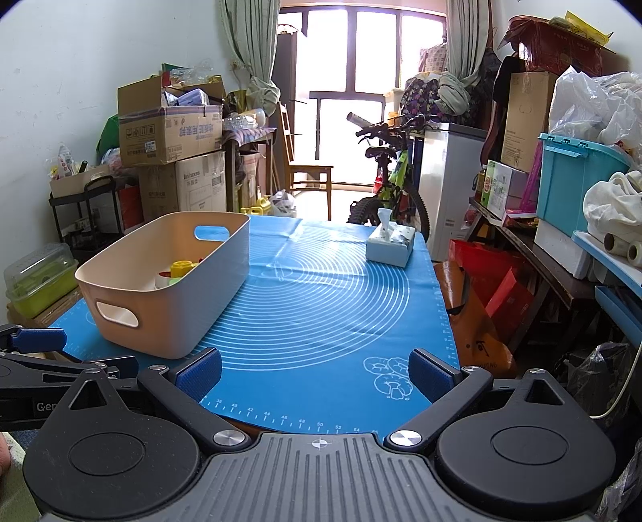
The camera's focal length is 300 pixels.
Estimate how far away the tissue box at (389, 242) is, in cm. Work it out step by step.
Real size: about 9.6 cm
Edges: (368, 238), (412, 248)
Size in the image = sqrt((412 - 368)^2 + (248 - 238)^2) = 45 px
Distance = focal length * real size / size in the image = 300 * 9.6 / 45 = 64.0 cm
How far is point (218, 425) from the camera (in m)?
0.06
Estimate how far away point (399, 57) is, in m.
2.50
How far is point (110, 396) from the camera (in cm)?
6.4
